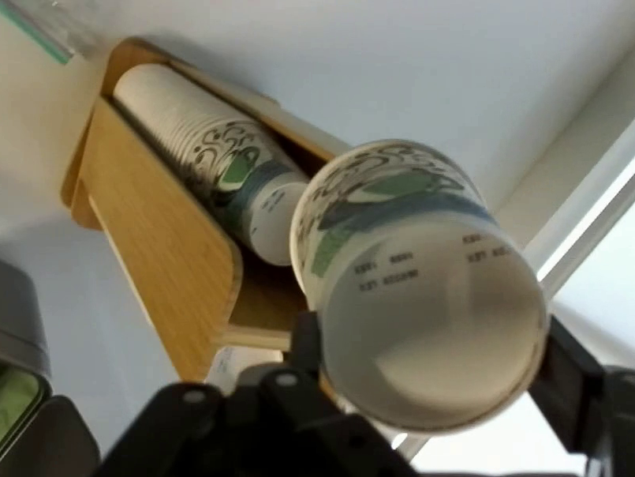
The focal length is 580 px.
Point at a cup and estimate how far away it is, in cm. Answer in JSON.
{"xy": [414, 273], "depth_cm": 15.0}
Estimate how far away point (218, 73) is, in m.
0.73
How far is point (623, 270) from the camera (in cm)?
103.7
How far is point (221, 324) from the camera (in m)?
0.32
